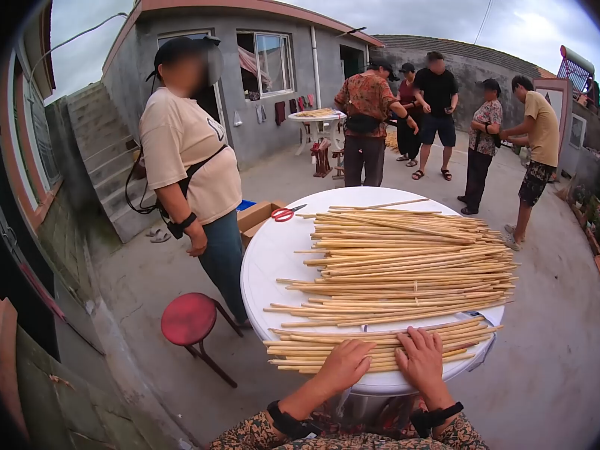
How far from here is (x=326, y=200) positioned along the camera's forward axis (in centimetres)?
98.9

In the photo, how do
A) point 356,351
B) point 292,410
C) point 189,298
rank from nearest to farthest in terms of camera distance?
point 292,410
point 356,351
point 189,298

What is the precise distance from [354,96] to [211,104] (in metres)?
2.035

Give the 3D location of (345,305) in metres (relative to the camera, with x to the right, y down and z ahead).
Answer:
(0.111, 0.199, 0.542)

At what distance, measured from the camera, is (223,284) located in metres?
1.033

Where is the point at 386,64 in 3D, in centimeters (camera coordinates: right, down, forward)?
(65.9, -128.0, 140.6)

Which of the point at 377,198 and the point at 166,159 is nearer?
the point at 166,159

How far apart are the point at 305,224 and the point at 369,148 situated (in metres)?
1.193

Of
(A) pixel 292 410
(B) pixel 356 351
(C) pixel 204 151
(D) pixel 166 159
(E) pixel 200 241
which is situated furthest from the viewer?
(E) pixel 200 241

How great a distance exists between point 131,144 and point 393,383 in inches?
131.22

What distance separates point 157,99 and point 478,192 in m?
2.755

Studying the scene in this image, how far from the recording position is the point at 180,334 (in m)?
0.776

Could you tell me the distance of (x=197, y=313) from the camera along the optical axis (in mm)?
839

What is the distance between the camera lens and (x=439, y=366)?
34.3 cm

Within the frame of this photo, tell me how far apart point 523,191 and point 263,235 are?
7.297 ft

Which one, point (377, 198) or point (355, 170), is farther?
point (355, 170)

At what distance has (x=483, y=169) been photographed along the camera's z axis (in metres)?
1.814

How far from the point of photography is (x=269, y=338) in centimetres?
49.6

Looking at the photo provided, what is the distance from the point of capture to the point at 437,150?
2703mm

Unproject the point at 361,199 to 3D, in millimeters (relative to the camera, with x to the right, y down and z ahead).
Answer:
(265, -110, 972)

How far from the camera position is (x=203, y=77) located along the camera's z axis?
7.483 feet

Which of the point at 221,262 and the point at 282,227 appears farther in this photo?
the point at 221,262

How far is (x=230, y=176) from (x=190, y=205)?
187mm
